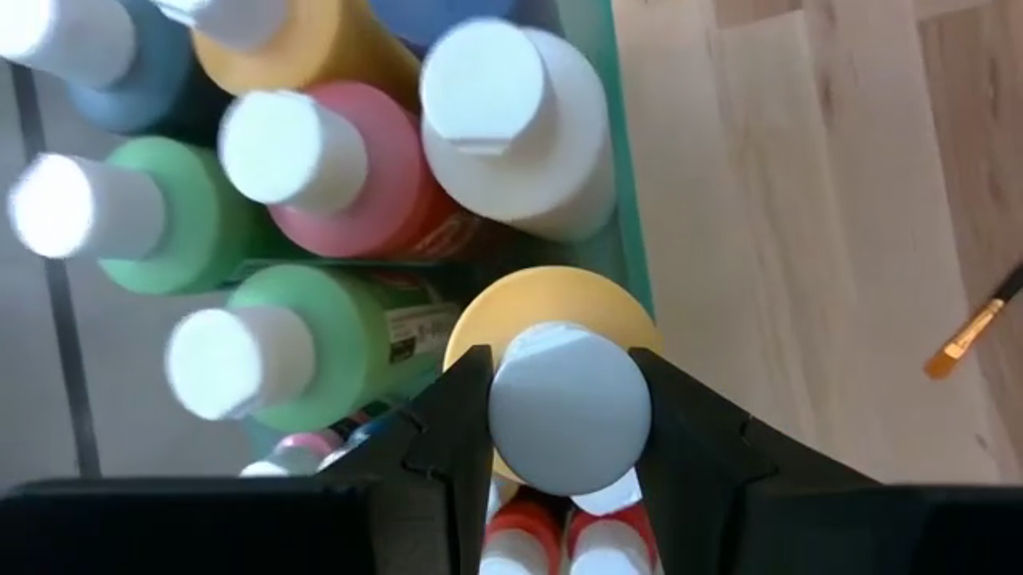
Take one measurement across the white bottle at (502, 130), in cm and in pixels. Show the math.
Actual size ≈ 4.7 cm
Edge pixels: (422, 134), (607, 126)
Size in pixels = √((607 − 422)² + (134 − 126)²) = 185 px
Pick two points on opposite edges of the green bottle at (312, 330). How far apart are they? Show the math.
Actual size ≈ 4.7 cm
Edge pixels: (305, 430), (317, 267)
Size in pixels = √((317 − 305)² + (430 − 267)²) = 163 px
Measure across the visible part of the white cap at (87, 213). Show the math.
Actual size ≈ 2.4 cm
Edge pixels: (87, 160), (87, 254)
Size in pixels = 254 − 160 = 94 px
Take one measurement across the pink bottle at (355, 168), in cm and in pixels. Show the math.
Actual size ≈ 4.8 cm
Edge pixels: (355, 83), (355, 257)
Size in pixels = 257 − 83 = 174 px
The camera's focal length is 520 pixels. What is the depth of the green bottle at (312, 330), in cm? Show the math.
Distance from the camera = focal length × actual size ÷ size in pixels = 520 × 4.7 ÷ 163 = 15.0 cm
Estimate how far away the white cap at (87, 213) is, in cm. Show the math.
Distance from the camera = focal length × actual size ÷ size in pixels = 520 × 2.4 ÷ 94 = 13.3 cm
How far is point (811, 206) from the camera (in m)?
0.241
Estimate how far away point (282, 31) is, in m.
0.141
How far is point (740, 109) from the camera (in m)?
0.246
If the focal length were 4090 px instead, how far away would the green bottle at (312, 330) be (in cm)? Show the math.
Distance from the camera = focal length × actual size ÷ size in pixels = 4090 × 4.7 ÷ 163 = 117.9 cm
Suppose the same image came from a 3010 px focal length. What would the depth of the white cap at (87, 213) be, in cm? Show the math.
Distance from the camera = focal length × actual size ÷ size in pixels = 3010 × 2.4 ÷ 94 = 76.9 cm
